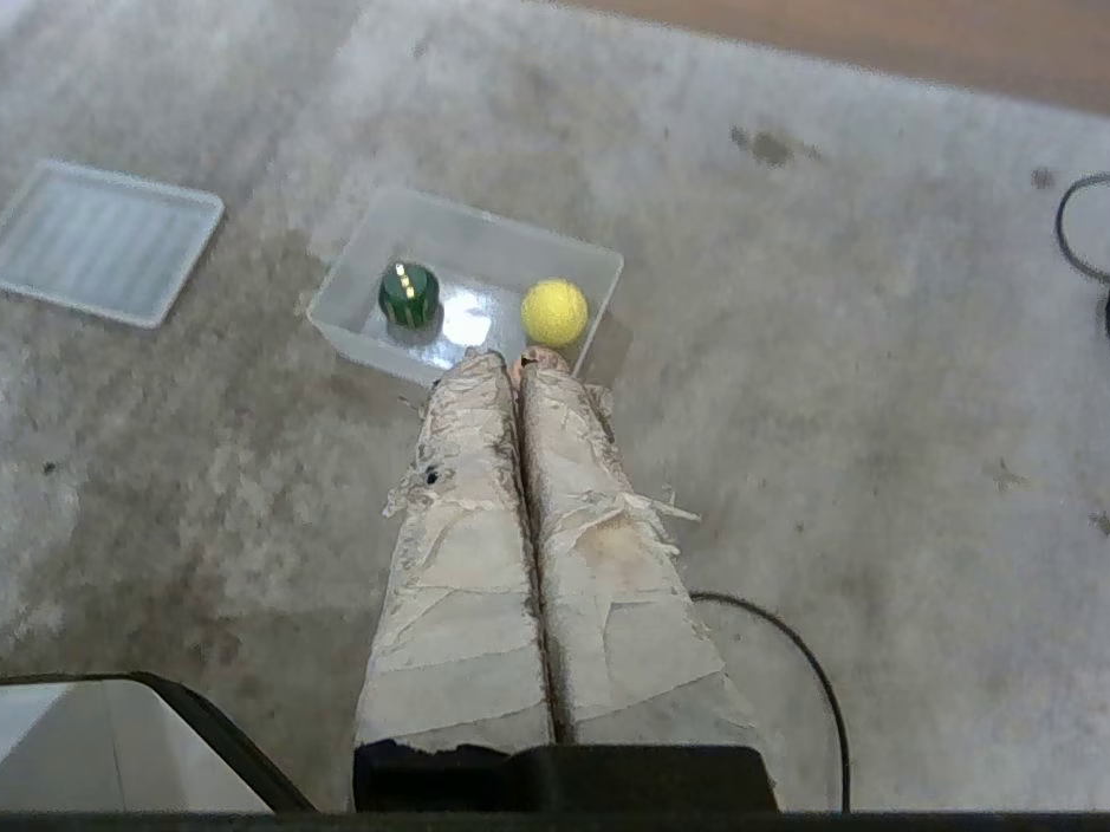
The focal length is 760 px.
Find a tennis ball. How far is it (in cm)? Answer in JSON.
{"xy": [552, 303], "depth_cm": 73.0}
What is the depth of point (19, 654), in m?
0.708
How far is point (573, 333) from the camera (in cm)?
73.5
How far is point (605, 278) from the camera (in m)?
0.738
